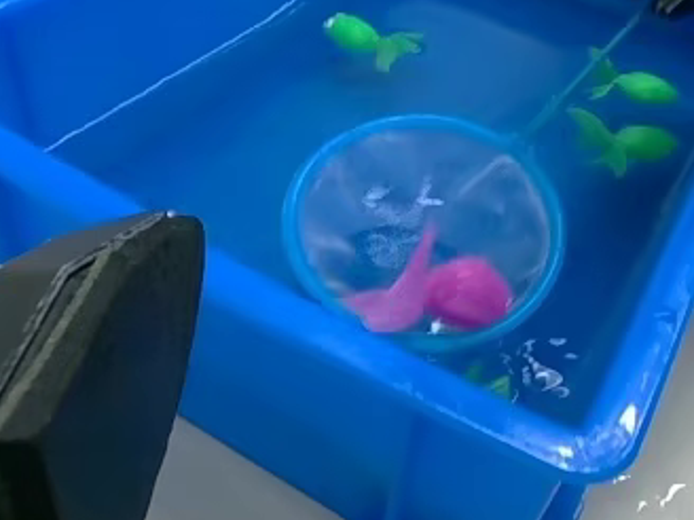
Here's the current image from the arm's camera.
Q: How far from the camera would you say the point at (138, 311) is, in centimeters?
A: 8.1 centimeters
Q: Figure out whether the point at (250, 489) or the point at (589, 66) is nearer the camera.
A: the point at (250, 489)
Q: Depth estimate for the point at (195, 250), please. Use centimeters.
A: 10.4 centimeters
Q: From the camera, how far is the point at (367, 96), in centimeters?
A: 30.6 centimeters
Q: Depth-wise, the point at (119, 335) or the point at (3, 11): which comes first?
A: the point at (119, 335)
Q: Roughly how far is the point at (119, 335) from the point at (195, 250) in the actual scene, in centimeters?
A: 3.0 centimeters
